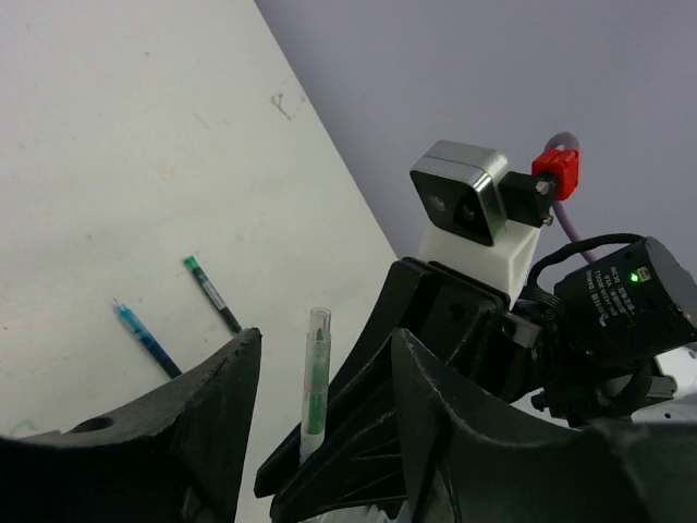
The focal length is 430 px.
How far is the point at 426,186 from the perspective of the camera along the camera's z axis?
0.652 ft

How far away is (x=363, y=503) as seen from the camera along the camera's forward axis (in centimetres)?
18.8

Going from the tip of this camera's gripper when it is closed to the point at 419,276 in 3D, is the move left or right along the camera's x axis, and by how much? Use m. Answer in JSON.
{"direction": "right", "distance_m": 0.039}

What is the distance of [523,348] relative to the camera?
19.1 cm

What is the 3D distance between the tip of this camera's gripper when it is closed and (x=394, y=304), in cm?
6.4

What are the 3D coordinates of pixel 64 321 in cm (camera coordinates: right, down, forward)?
(-21.3, 4.2, 30.9)

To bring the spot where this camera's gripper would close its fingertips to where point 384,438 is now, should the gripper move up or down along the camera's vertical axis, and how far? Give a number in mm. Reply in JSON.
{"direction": "down", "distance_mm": 52}

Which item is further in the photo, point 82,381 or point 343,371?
point 82,381

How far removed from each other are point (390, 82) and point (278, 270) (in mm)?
392

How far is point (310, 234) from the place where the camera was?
0.578 m

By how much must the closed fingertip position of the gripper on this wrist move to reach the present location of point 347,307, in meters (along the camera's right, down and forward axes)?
(-0.002, 0.034, 0.433)

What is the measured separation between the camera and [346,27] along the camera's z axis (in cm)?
69.5

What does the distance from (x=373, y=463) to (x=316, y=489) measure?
29 mm

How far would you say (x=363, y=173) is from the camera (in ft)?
2.526

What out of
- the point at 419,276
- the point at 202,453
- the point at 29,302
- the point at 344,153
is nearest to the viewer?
the point at 202,453

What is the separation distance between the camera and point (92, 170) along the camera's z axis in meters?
0.368

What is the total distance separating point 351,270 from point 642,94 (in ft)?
1.509

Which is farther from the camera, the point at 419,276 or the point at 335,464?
the point at 419,276

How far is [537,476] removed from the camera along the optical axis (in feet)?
0.150

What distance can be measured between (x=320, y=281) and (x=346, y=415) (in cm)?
37.4

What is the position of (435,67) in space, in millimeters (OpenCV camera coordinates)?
(125, -309, 659)

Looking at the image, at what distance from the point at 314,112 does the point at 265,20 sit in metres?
0.202

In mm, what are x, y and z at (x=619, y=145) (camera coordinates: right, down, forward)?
(373, -169, 593)

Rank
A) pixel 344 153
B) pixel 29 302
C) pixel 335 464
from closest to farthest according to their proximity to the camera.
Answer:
pixel 335 464 → pixel 29 302 → pixel 344 153

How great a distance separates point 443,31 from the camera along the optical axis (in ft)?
2.091

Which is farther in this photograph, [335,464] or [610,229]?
[610,229]

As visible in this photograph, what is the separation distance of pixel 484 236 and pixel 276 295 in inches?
12.94
